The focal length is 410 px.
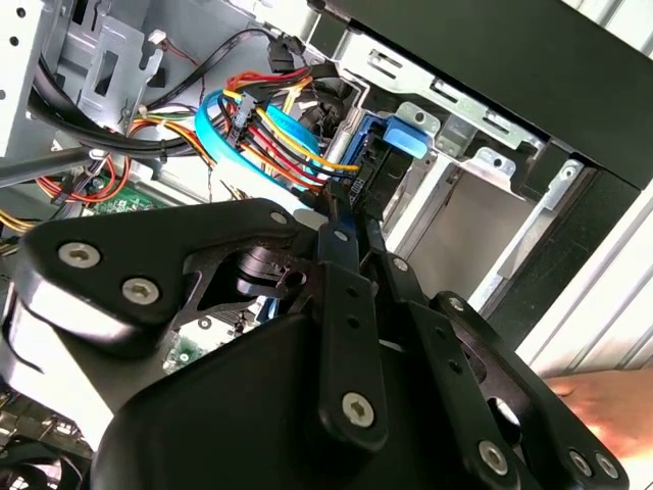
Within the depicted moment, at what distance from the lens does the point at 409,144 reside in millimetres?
155

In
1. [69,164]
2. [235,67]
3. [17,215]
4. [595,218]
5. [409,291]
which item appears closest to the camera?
[409,291]

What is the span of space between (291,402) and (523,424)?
59 millimetres

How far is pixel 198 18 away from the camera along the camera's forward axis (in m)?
0.286

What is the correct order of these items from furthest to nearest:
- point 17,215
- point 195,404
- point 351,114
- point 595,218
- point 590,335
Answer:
point 590,335
point 17,215
point 351,114
point 595,218
point 195,404

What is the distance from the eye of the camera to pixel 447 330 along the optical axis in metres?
0.097

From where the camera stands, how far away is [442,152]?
0.162 metres

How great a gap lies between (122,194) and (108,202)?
1.4 centimetres

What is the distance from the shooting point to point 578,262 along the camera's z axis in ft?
0.510

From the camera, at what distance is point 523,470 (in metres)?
0.071

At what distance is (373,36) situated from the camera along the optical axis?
13.8 cm

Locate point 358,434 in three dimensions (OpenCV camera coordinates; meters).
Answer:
(0.005, 0.029, 0.060)

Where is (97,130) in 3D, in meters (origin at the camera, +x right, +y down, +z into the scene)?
(-0.132, -0.066, 0.233)

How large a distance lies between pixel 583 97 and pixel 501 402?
107 millimetres

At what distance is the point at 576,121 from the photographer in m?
0.140

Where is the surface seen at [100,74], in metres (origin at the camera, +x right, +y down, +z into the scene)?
(-0.138, -0.104, 0.246)

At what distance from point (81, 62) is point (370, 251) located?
281 mm

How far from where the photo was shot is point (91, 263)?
0.069m

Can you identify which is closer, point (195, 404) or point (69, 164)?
point (195, 404)

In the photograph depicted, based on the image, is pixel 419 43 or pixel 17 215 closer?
pixel 419 43

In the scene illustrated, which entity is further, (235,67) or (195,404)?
(235,67)

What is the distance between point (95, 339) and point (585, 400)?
41.4cm

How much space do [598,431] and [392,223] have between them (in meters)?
0.306
